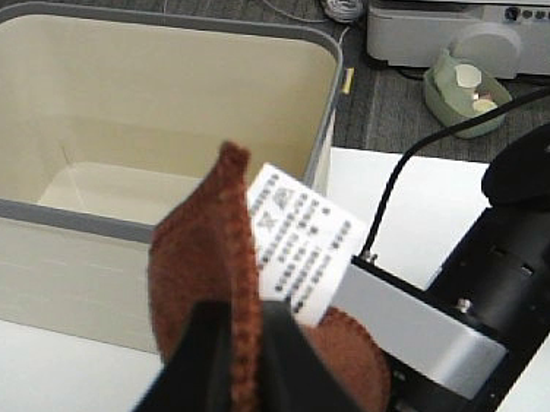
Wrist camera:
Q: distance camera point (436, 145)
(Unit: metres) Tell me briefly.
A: Point (436, 145) sits 1.78 meters from the camera.
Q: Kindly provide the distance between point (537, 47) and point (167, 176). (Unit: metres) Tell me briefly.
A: Taking depth into account, point (537, 47) and point (167, 176) are 1.34 meters apart.
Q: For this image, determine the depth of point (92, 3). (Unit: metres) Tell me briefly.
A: From where the picture was taken, point (92, 3) is about 2.23 meters away.
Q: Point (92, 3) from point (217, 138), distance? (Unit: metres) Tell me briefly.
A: Measured point to point, point (92, 3) and point (217, 138) are 1.66 meters apart.
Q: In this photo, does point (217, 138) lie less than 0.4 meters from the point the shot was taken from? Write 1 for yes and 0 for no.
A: 0
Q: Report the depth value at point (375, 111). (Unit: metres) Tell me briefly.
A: Along the camera's viewing axis, point (375, 111) is 1.85 meters out.
